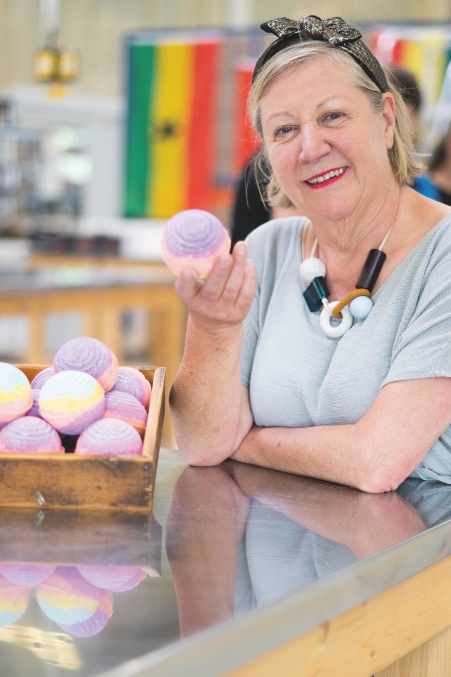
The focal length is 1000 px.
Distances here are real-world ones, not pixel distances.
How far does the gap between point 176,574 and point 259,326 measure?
2.08 ft

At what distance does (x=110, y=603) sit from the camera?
2.72ft

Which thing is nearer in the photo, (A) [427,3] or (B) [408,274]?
(B) [408,274]

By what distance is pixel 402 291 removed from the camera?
1305 mm

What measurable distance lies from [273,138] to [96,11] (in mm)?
9092

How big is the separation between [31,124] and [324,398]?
7.79m

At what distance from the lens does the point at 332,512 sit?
1.14m

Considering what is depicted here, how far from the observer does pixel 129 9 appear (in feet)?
33.0

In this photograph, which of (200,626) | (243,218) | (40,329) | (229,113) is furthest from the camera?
(229,113)

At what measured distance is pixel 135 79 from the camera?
8210mm

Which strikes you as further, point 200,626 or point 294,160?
point 294,160

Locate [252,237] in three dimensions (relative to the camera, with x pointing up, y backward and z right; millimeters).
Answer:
(159, -1591, 43)

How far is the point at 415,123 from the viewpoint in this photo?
1.94 metres

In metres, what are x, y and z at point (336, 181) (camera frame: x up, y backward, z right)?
(0.21, -1.35, 0.15)

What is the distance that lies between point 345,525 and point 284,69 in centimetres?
62

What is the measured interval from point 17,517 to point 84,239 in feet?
20.0

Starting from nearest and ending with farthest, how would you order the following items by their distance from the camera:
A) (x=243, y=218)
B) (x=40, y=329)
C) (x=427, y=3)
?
1. (x=243, y=218)
2. (x=40, y=329)
3. (x=427, y=3)

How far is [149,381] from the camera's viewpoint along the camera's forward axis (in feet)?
4.29

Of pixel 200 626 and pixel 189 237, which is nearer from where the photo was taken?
pixel 200 626

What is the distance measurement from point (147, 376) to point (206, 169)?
703 cm

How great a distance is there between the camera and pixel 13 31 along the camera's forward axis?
9109 mm

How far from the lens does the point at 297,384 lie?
1.37 metres

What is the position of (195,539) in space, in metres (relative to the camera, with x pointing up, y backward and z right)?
(-0.21, -1.03, -0.03)
